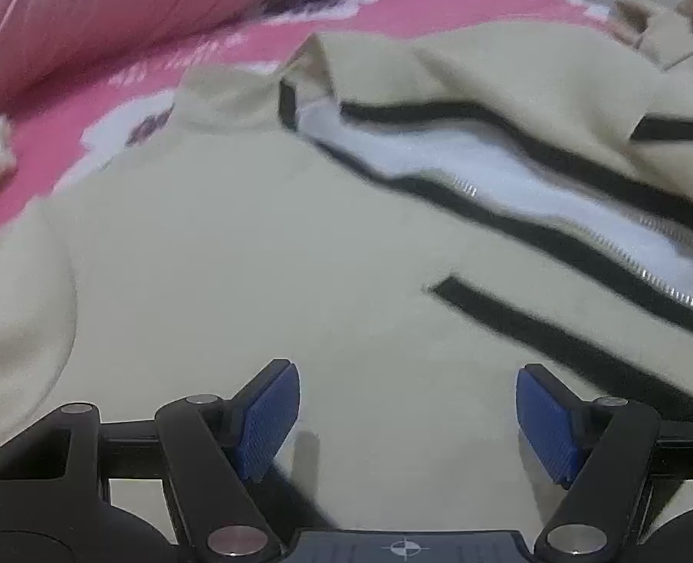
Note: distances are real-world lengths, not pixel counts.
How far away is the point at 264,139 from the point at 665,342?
0.887ft

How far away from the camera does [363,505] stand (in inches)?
6.09

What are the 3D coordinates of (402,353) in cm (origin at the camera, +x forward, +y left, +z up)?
(20.0, -1.9, -2.5)

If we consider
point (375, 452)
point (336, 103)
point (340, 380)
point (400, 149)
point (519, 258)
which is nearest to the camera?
point (375, 452)

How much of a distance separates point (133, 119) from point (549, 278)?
393 millimetres

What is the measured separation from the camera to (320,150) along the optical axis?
13.43 inches

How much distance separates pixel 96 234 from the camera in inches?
11.42

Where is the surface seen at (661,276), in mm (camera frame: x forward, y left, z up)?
(205, -125, 0)

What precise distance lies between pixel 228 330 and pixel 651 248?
0.179 meters

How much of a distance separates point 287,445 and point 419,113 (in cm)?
24.9

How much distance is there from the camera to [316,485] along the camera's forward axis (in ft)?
0.532

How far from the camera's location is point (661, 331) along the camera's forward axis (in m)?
0.183

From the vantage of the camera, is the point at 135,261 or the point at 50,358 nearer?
the point at 50,358

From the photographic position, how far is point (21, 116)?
518 millimetres

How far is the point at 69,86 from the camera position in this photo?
0.564 metres

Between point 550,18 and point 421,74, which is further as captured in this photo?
point 550,18

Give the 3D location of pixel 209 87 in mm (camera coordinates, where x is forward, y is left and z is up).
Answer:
(403, 104, 142)

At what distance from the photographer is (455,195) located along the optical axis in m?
0.279

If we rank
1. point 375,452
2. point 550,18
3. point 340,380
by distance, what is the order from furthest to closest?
1. point 550,18
2. point 340,380
3. point 375,452

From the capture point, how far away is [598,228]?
0.240 m

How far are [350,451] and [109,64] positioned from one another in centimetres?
59.4

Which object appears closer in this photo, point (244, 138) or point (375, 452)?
point (375, 452)

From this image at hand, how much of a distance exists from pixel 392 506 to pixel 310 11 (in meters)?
0.723
